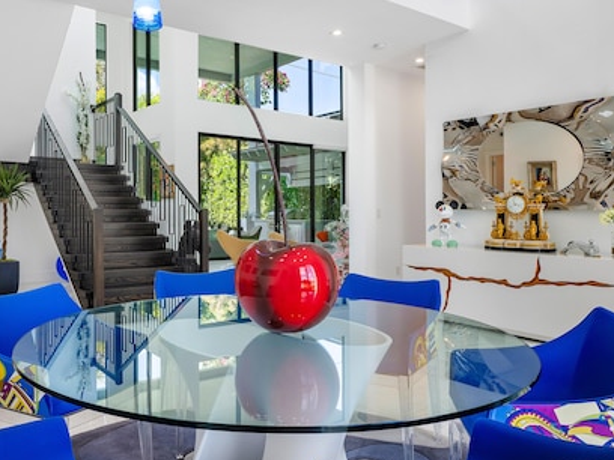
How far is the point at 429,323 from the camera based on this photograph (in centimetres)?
218

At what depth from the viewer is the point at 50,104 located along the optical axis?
8261 mm

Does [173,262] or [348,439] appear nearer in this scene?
[348,439]

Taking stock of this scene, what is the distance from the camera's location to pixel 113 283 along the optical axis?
17.6 feet

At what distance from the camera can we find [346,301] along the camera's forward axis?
8.69 ft

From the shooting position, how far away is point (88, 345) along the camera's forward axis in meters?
1.76

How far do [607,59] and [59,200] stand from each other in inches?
226

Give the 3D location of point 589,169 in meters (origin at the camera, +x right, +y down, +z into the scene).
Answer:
(2.39, -0.53, 5.00)

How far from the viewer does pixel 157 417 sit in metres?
1.17

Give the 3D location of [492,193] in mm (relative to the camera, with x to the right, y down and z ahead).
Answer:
(1809, -368, 5664)

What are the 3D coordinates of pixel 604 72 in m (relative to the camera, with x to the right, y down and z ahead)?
(2.49, -1.34, 4.93)

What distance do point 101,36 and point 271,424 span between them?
12.1 meters

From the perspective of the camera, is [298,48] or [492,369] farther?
[298,48]

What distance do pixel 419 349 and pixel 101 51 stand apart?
11.6m

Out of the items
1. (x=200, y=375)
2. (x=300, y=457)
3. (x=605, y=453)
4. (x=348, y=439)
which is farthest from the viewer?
(x=348, y=439)

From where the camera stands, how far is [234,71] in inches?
411

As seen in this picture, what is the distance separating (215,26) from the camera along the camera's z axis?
17.6 feet

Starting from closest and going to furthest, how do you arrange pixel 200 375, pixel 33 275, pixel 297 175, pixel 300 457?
pixel 200 375 → pixel 300 457 → pixel 33 275 → pixel 297 175

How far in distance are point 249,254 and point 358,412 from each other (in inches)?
25.5

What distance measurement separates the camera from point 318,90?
11.5 m

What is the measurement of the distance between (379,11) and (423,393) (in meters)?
4.45

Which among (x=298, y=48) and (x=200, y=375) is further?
(x=298, y=48)

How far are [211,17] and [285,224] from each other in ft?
13.3
